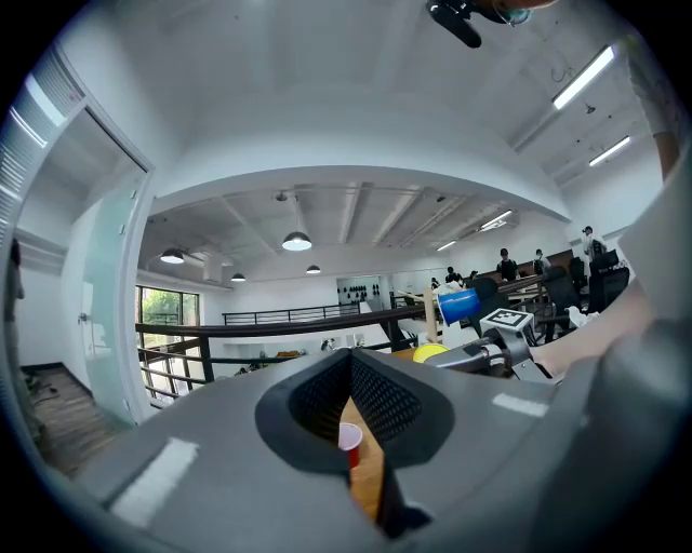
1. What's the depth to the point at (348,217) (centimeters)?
Close to 464.8 centimeters.
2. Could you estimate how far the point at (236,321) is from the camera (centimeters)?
About 600.1 centimeters.
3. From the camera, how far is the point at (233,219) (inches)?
The depth is 142.3 inches.
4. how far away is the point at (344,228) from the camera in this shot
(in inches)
209.2 inches, roughly.
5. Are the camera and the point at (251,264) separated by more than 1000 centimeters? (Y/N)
N
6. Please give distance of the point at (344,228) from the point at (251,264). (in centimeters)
approx 417.7 centimeters
